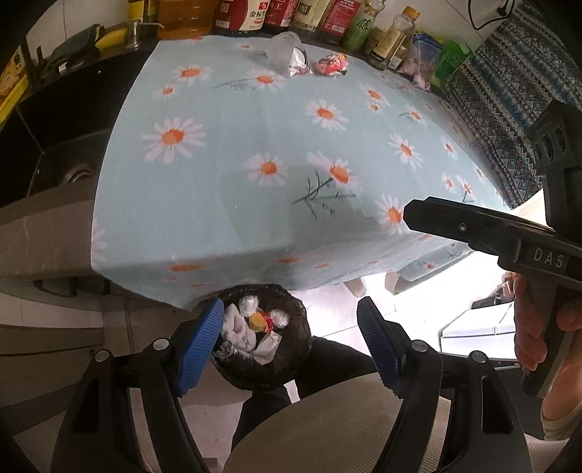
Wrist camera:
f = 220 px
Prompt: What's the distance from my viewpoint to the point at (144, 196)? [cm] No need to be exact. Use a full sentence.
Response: From the viewpoint of this photo, the point at (144, 196) is 16 cm away.

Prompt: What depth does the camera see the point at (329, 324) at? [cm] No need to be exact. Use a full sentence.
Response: In this image, the depth of the point at (329, 324) is roughly 107 cm.

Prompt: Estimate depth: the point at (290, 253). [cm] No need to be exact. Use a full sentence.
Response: The distance from the camera to the point at (290, 253) is 20 cm.

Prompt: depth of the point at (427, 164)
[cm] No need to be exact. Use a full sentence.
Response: From the viewpoint of this photo, the point at (427, 164) is 29 cm away.

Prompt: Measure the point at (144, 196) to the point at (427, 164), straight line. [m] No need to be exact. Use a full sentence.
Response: Going straight from the point at (144, 196) to the point at (427, 164) covers 0.37 m.

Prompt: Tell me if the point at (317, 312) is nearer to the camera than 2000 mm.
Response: Yes.

